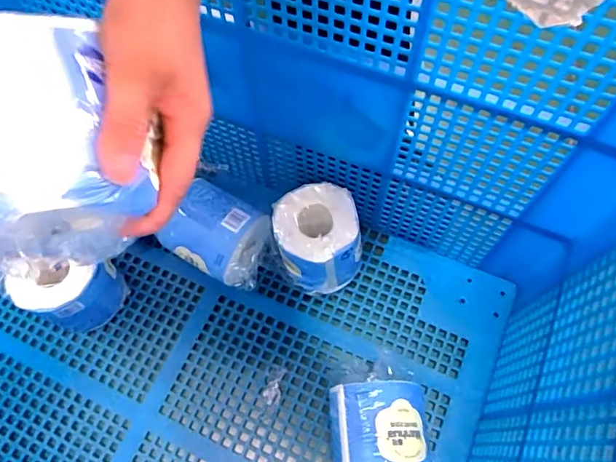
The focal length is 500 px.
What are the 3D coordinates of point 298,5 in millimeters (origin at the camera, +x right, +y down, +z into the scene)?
(-8, -187, 408)

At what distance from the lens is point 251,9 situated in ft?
1.422

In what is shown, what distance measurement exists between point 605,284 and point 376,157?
0.251m

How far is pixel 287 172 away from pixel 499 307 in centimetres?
33.3

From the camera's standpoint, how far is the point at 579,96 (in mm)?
372

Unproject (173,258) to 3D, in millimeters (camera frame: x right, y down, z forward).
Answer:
(-189, 39, 693)

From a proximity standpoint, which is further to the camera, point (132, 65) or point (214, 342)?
point (214, 342)

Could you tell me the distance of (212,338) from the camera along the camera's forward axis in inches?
25.64

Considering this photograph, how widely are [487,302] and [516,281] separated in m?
0.046

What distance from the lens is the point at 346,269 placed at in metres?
0.640

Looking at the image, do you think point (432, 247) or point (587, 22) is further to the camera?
point (432, 247)

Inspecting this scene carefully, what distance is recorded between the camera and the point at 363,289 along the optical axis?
26.63 inches

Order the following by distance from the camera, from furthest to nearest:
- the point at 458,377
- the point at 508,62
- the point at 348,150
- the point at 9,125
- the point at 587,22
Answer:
the point at 458,377, the point at 348,150, the point at 508,62, the point at 587,22, the point at 9,125

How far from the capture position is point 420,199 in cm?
59.3

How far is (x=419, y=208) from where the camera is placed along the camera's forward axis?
610 mm

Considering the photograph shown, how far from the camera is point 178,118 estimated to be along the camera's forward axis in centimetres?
25.9

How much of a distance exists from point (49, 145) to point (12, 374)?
542mm

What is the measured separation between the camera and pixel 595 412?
1.179ft

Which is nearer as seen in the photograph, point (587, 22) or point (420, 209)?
point (587, 22)

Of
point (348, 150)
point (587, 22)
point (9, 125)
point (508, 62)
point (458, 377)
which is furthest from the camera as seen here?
point (458, 377)

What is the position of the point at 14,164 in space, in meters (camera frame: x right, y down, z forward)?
(-0.131, -0.030, 0.217)

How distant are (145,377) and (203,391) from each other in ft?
0.258

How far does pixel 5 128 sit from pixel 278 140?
0.403 meters
